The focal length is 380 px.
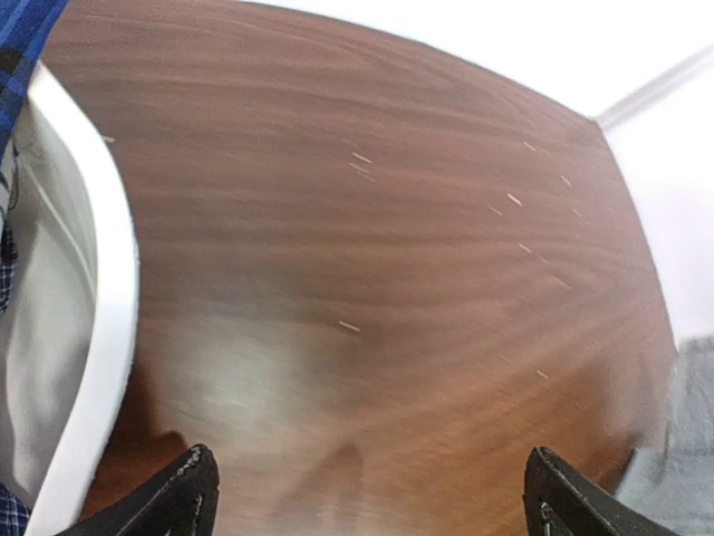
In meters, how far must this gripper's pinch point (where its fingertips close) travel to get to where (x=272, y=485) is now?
0.068

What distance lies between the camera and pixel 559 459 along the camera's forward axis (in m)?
0.079

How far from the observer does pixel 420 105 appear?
257mm

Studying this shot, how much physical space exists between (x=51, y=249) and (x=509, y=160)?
1.050 ft

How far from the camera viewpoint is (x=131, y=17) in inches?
6.47

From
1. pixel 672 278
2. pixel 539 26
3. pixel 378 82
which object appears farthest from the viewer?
pixel 672 278

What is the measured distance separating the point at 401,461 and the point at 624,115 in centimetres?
62.3

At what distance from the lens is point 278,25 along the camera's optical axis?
21.8 cm

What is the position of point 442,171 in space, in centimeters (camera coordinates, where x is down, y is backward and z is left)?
(-7.3, -24.3, -5.2)

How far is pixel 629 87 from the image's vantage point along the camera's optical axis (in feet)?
1.417

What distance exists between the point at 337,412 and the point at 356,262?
2.92 inches

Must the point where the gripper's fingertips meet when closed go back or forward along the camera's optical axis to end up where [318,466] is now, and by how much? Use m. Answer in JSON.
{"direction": "forward", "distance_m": 0.056}

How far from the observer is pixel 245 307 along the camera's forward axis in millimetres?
156

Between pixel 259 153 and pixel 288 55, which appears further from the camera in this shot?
pixel 288 55

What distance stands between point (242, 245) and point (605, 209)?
40.4 cm

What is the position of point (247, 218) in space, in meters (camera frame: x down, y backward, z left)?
(-0.029, -0.168, 0.056)

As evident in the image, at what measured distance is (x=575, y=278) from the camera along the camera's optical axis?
29.1 cm

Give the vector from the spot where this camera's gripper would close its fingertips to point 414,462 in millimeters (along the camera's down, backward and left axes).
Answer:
(39, -78, -23)

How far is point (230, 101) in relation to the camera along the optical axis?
182 mm

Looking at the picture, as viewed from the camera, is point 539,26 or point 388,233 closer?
point 388,233

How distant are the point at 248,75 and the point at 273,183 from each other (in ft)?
0.255

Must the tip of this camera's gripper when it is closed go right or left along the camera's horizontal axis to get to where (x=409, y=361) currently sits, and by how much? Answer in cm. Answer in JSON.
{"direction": "right", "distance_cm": 2.1}

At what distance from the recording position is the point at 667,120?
1.379 ft

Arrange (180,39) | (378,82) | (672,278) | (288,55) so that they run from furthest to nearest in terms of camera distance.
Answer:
(672,278) → (378,82) → (288,55) → (180,39)

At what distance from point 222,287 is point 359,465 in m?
0.101

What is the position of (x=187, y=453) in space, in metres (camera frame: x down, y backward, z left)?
(0.045, -0.083, 0.046)

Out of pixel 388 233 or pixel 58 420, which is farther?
pixel 388 233
